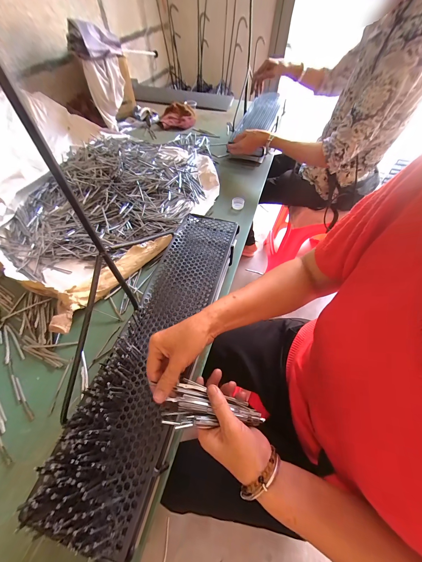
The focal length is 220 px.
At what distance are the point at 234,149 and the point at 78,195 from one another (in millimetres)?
583

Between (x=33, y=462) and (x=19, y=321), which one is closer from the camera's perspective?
(x=33, y=462)

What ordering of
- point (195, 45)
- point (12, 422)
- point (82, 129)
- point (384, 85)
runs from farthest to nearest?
1. point (195, 45)
2. point (82, 129)
3. point (384, 85)
4. point (12, 422)

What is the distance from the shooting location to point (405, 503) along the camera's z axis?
19.4 centimetres

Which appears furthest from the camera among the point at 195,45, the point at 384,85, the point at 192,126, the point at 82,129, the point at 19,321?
the point at 195,45

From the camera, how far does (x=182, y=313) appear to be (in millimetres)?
438

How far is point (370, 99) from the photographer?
580 millimetres

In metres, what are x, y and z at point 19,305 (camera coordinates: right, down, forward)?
(-0.467, 0.059, 0.534)

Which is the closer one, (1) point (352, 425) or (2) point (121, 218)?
(1) point (352, 425)

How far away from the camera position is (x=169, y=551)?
0.72 metres

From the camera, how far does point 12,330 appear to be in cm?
49.4

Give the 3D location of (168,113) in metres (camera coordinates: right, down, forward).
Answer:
(-0.221, -0.873, 1.138)

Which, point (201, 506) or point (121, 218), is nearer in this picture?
point (201, 506)

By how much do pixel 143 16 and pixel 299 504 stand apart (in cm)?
256.7

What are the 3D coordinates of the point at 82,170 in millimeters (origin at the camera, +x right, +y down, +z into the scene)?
(-444, -382, 756)

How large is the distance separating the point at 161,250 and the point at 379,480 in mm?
564

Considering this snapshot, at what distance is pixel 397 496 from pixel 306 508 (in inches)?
3.60

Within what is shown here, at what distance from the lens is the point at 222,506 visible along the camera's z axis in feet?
1.37

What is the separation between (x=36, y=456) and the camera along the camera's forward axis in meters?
0.36

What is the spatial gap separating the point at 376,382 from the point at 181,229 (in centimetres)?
48.2

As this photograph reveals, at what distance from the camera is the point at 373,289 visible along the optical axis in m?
0.23

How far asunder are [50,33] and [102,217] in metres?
0.99

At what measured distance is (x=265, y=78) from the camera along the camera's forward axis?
889 millimetres
